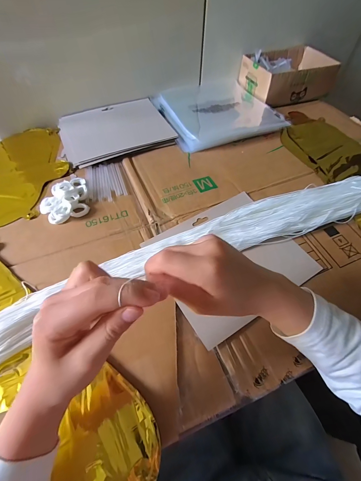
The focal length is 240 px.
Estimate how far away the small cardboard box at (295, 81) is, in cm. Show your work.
Edge pixels: (238, 81), (340, 64)
Real size ~ 25.1 cm
Size in pixels = sqrt((340 - 238)**2 + (81 - 64)**2) = 103 px
Distance = focal length * real size / size in pixels = 240 * 25.1 / 103 = 58.5 cm
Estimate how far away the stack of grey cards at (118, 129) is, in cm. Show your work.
Edge pixels: (63, 151), (169, 124)
Real size ~ 22.2 cm
Size in pixels = sqrt((169 - 63)**2 + (151 - 124)**2) = 109 px
Distance = focal length * real size / size in pixels = 240 * 22.2 / 109 = 48.9 cm
